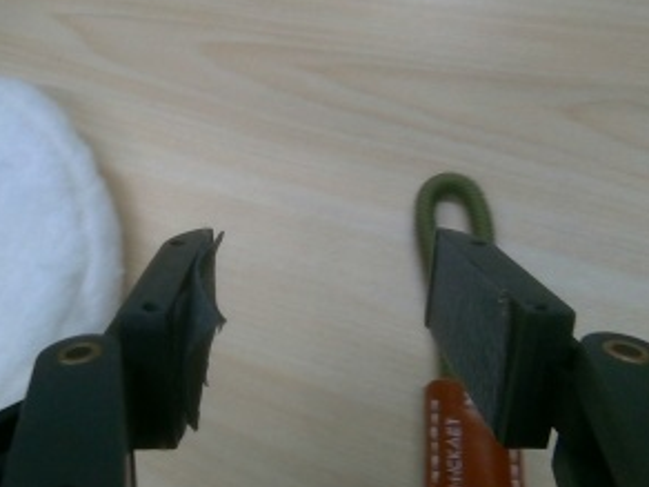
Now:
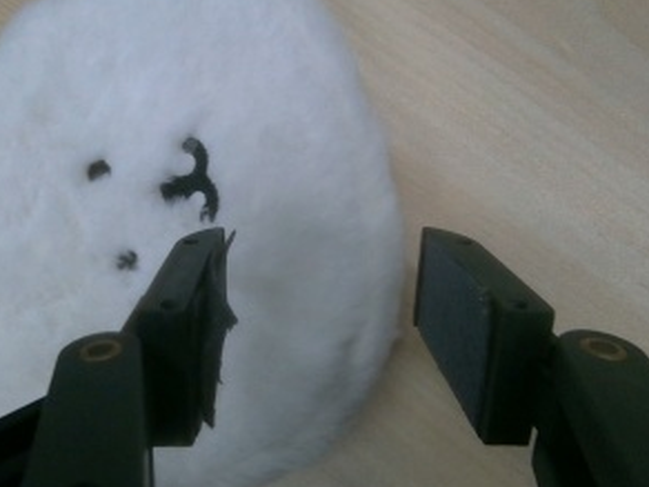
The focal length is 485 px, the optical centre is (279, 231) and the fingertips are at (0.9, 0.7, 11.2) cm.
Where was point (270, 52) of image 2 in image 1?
[4, 121]
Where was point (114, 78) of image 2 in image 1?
out of view
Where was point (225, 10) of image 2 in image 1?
out of view
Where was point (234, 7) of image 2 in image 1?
out of view
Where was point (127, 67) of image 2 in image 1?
out of view
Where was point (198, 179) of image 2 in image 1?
out of view
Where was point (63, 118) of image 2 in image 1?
out of view
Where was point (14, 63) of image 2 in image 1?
out of view
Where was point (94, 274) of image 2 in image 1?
out of view
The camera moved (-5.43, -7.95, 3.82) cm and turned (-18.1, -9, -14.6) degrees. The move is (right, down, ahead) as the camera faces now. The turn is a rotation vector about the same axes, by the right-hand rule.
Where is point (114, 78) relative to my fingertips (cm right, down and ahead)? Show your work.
Match in image 1: out of view, so can't triangulate
Depth by eye ≈ 15.1 cm
Right of the camera = (x − centre x) × depth / focal length = (114 − 279) × 15.1 / 485 = -5.1 cm
Down from the camera = (y − centre y) × depth / focal length = (78 − 231) × 15.1 / 485 = -4.8 cm
Offset = (right, down, depth) − fingertips = (-5.1, -4.8, 15.1) − (0.9, 0.7, 11.2) = (-6.0, -5.5, 3.9) cm
Between the fingers? no
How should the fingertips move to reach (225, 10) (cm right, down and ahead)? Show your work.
Match in image 1: out of view, so can't triangulate
Depth by eye ≈ 14.3 cm
Right of the camera = (x − centre x) × depth / focal length = (225 − 279) × 14.3 / 485 = -1.6 cm
Down from the camera = (y − centre y) × depth / focal length = (10 − 231) × 14.3 / 485 = -6.5 cm
Offset = (right, down, depth) − fingertips = (-1.6, -6.5, 14.3) − (0.9, 0.7, 11.2) = (-2.5, -7.2, 3.1) cm
Between the fingers? no
